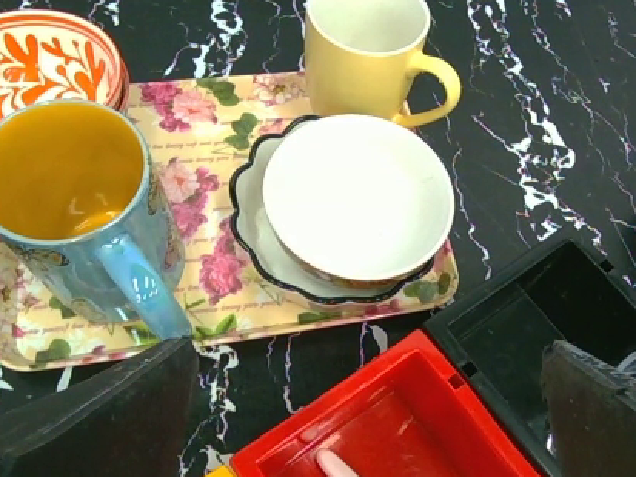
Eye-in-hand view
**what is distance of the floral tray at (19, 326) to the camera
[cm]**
38.7 cm.

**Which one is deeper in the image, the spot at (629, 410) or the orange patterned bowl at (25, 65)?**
The orange patterned bowl at (25, 65).

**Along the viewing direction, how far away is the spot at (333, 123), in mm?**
383 mm.

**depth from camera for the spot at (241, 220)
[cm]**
37.8 cm.

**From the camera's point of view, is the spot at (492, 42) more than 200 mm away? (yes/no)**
Yes.

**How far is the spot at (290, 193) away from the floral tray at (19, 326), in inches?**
7.5 in.

